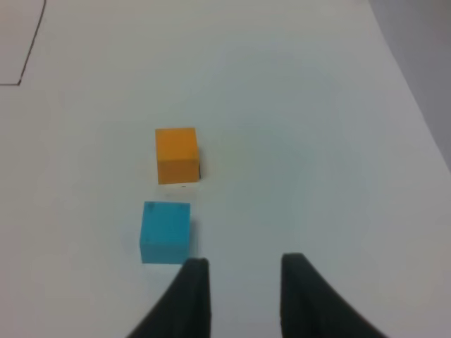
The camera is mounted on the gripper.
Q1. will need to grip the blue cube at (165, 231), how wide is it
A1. That'd be about 4.0 centimetres.

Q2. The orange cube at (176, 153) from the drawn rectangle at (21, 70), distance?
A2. I'd say 25.2 centimetres.

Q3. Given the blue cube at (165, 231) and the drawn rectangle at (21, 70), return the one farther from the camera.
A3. Probably the drawn rectangle.

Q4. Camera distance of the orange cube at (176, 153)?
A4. Around 40.5 centimetres.

